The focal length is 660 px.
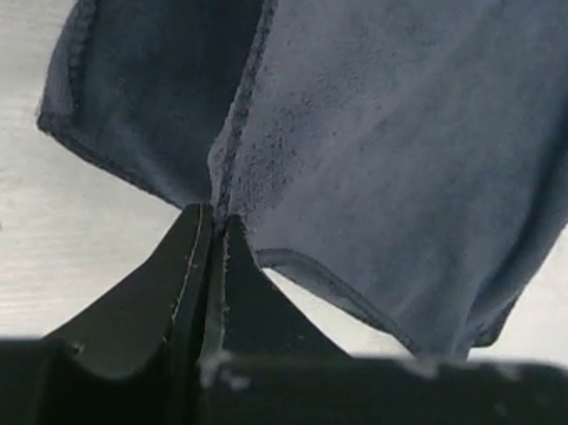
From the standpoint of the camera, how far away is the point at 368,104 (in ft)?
0.857

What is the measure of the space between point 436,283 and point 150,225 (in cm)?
14.1

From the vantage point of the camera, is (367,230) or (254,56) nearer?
(254,56)

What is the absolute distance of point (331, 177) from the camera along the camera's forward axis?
0.272 meters

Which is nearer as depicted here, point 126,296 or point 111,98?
point 126,296

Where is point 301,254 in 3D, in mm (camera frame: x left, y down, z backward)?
(-7, 17, -285)

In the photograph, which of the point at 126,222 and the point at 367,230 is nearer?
the point at 126,222

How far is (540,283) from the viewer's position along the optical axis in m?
0.374

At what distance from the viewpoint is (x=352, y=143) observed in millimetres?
268

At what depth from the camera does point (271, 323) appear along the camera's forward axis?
85 millimetres

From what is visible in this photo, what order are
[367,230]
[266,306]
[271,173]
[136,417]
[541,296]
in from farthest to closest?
1. [541,296]
2. [367,230]
3. [271,173]
4. [266,306]
5. [136,417]

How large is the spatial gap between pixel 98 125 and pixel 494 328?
23.6cm

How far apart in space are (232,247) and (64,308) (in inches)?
6.57

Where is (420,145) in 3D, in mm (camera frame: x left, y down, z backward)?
(-58, -29, -285)

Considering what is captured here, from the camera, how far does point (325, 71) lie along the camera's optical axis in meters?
0.245

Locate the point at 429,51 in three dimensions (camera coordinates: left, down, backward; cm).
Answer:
(-5.8, -6.5, -26.3)

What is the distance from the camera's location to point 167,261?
0.108m

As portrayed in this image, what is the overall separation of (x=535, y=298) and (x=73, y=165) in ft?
0.870

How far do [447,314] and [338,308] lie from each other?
5.4 centimetres

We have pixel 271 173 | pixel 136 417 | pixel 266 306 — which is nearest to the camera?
pixel 136 417

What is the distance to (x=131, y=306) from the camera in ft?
0.294

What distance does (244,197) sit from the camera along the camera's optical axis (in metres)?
0.247
